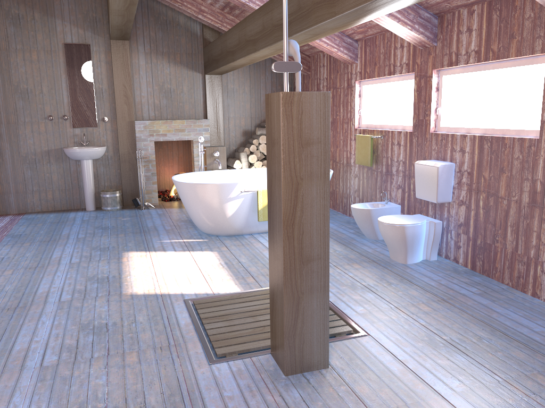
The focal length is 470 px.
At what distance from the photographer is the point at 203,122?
7.34 meters

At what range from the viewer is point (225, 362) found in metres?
2.66

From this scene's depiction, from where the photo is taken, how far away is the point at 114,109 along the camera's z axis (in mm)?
7096

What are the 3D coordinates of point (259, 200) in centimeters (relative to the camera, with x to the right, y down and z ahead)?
(-14, -4, 515)

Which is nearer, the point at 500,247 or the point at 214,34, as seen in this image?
the point at 500,247

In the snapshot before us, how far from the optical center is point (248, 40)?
16.3ft

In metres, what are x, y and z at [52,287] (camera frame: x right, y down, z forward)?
(-1.82, 0.69, 3.89)

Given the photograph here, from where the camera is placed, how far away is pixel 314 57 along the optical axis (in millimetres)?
7002

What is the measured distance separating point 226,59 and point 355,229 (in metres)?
2.65

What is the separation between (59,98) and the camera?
683 centimetres

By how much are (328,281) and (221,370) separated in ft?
2.52

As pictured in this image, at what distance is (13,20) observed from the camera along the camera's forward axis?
649cm

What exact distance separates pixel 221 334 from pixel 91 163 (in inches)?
189

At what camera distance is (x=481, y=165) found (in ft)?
12.8

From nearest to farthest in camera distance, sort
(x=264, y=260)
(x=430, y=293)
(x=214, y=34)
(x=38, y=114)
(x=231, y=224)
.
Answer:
1. (x=430, y=293)
2. (x=264, y=260)
3. (x=231, y=224)
4. (x=38, y=114)
5. (x=214, y=34)

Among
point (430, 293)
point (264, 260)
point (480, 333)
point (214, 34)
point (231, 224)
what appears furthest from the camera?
point (214, 34)

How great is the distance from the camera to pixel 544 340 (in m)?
2.85

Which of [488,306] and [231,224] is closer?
[488,306]

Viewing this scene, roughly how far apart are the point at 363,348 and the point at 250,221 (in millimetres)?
2722

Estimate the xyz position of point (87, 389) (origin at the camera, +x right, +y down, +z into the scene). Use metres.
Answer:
(-0.95, 0.96, 2.42)

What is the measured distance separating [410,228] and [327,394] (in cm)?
219

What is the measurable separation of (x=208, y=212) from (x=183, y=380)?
2.83m

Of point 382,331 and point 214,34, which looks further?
point 214,34
